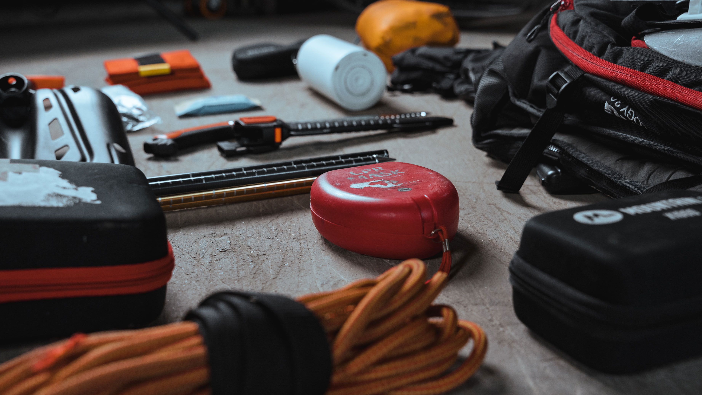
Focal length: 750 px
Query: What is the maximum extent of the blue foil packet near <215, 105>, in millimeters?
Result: around 133 millimeters
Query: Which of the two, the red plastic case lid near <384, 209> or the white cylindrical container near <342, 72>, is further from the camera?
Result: the white cylindrical container
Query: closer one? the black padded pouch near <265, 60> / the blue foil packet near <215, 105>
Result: the blue foil packet
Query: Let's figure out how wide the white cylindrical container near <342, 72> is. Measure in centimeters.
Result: around 9.2 centimeters
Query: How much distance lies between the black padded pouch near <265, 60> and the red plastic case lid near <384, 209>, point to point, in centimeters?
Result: around 71.9 centimeters
